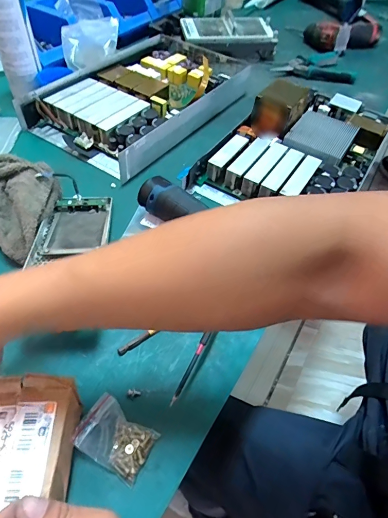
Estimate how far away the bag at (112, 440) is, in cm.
31.2
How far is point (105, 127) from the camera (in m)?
0.63
